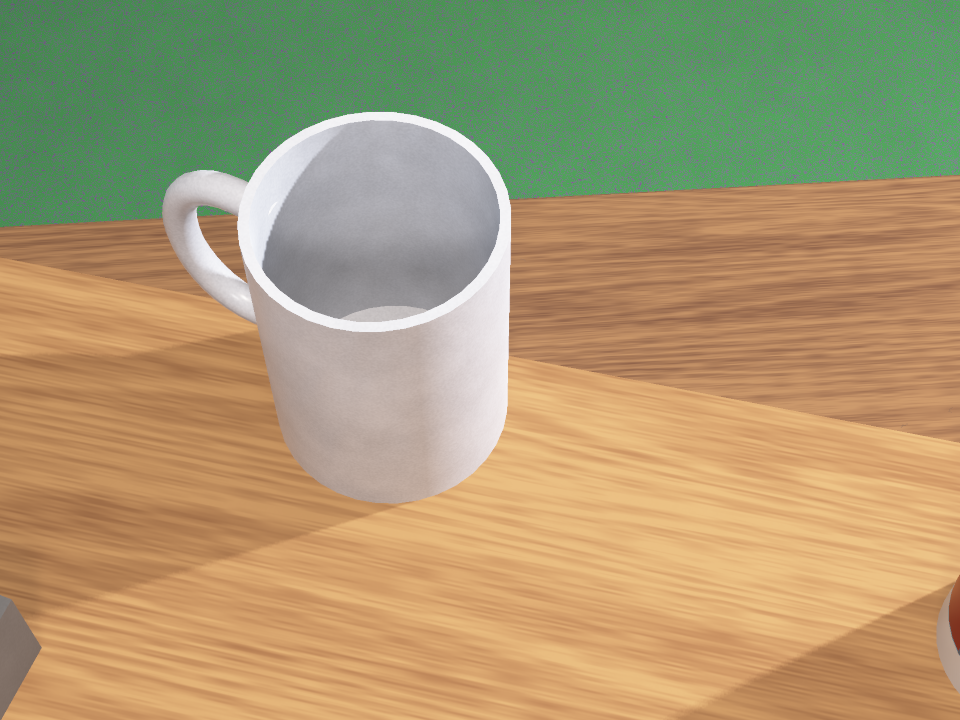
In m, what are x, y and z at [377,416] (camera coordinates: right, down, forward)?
(-0.028, 0.016, 0.446)

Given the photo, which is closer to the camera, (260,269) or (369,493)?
(260,269)

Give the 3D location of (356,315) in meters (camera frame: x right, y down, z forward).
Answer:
(-0.040, -0.014, 0.522)

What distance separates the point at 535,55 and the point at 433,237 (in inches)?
45.73

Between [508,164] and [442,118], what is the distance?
8.6cm

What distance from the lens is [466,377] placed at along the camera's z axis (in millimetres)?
446

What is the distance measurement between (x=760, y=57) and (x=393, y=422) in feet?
4.083

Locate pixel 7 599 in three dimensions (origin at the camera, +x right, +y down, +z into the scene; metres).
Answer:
(-0.128, 0.065, 0.437)

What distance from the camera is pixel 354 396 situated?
1.436 ft

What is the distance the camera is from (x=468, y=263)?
0.486 m

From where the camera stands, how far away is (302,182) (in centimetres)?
45.5

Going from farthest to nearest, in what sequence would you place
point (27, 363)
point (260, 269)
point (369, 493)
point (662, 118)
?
1. point (662, 118)
2. point (27, 363)
3. point (369, 493)
4. point (260, 269)

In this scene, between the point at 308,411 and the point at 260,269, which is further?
the point at 308,411

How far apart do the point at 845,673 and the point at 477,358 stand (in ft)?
0.458

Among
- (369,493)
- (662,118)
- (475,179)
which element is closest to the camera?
(475,179)

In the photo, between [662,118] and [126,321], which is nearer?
[126,321]

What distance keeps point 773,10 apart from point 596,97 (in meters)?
0.218

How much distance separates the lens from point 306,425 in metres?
0.466

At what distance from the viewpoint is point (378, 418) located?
447mm

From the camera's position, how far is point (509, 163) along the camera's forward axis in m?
1.543

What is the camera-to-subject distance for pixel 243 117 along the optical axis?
1.574m

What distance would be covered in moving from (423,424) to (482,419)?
27 millimetres

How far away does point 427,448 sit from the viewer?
1.529ft
